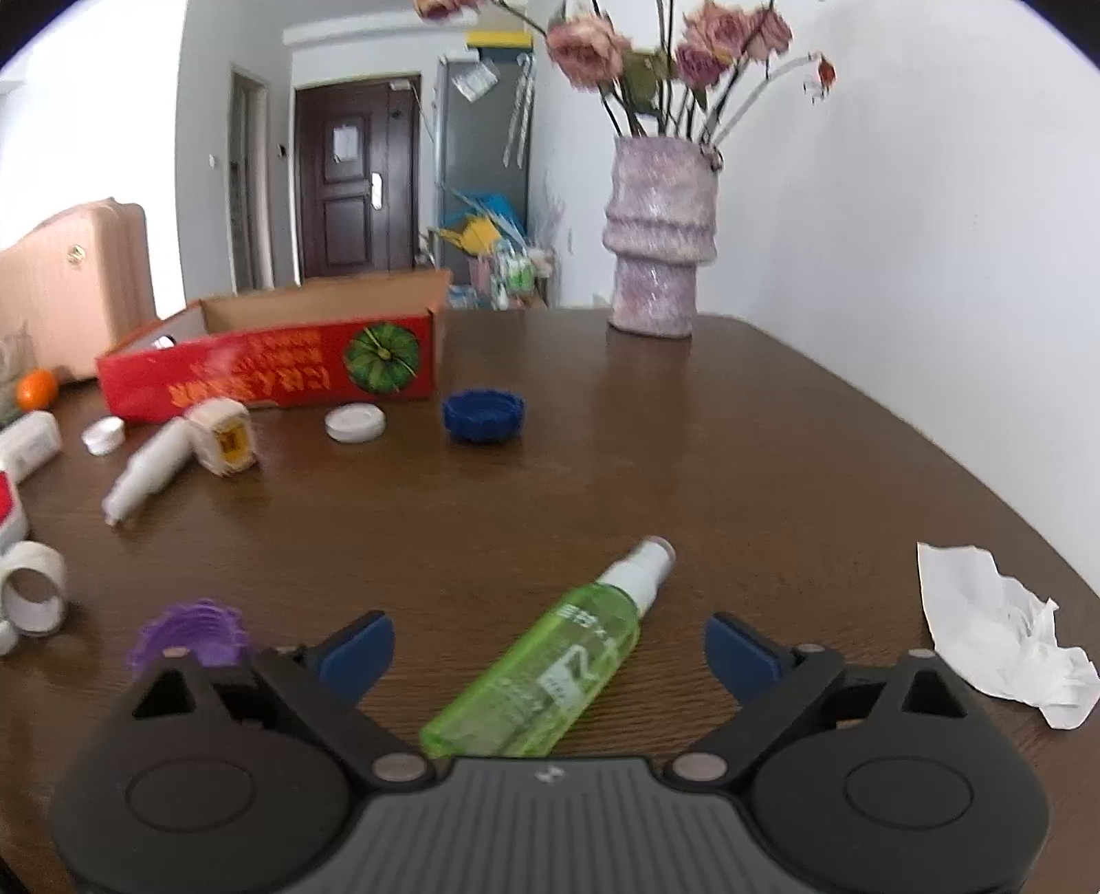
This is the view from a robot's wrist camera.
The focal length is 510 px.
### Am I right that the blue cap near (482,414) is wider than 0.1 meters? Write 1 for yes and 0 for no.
0

